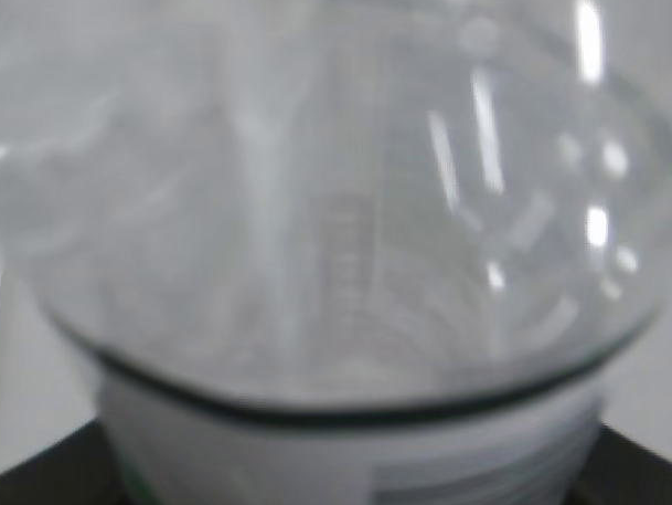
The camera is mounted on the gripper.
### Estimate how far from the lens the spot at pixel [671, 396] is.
~33.6 centimeters

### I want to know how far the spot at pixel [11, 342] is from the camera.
~41.9 centimeters

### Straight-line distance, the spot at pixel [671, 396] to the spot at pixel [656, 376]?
~1.4 centimeters

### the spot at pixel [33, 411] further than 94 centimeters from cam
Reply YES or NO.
NO

